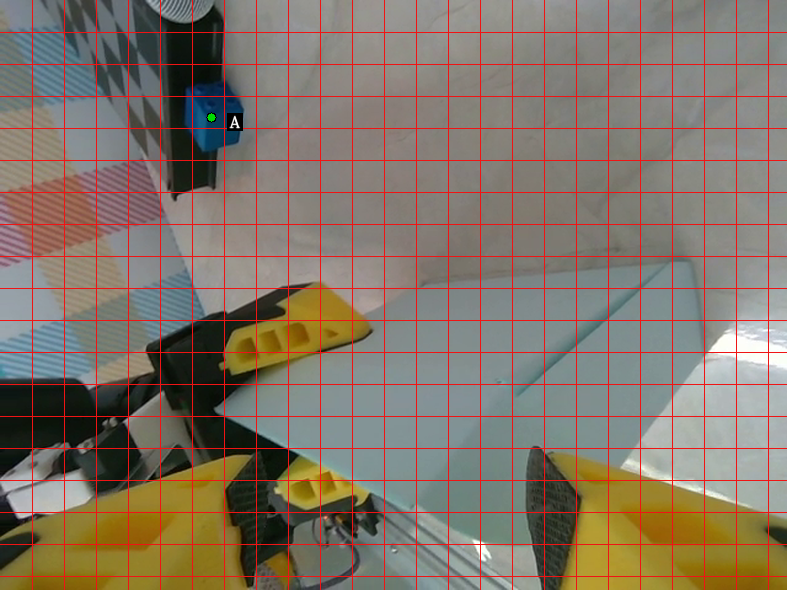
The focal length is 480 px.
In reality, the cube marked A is 46 millimeters wide.
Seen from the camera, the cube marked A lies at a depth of 366 millimeters.
